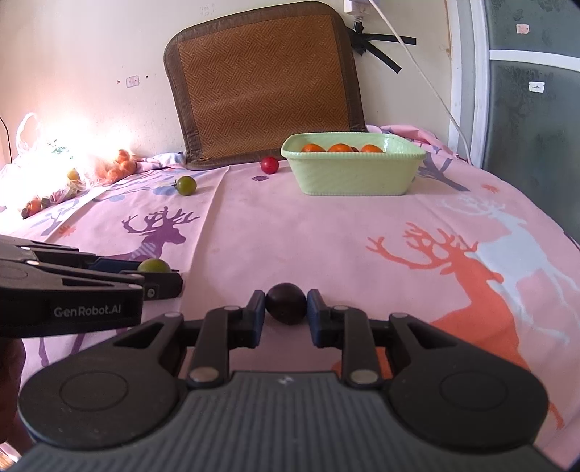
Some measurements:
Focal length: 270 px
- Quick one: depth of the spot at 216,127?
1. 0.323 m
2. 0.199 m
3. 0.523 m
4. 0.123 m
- 3
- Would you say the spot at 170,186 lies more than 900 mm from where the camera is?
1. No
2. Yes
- 1
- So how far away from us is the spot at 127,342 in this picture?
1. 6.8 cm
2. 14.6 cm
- 1
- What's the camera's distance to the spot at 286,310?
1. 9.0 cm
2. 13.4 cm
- 2
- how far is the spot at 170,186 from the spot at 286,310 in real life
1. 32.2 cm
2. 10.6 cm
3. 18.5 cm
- 1
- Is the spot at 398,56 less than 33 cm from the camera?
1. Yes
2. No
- 2
